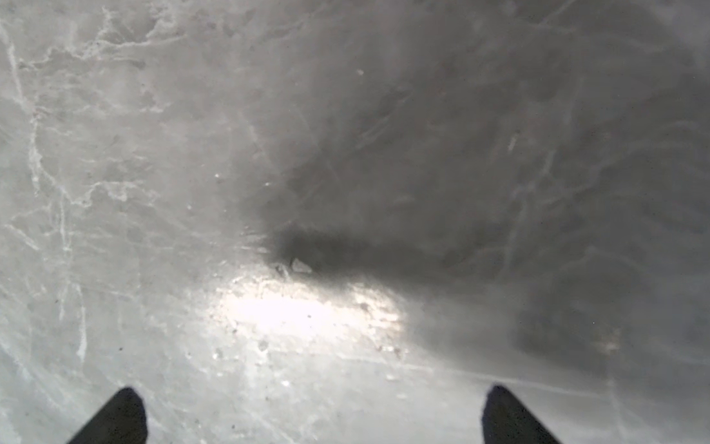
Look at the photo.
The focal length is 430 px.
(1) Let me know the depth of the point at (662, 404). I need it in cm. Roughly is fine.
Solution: 12 cm
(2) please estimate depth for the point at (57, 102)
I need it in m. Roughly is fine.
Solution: 0.12 m
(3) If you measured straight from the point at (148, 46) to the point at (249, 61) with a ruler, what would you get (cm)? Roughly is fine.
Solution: 3 cm
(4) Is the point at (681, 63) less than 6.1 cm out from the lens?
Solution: no
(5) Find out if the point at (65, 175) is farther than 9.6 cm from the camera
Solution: yes
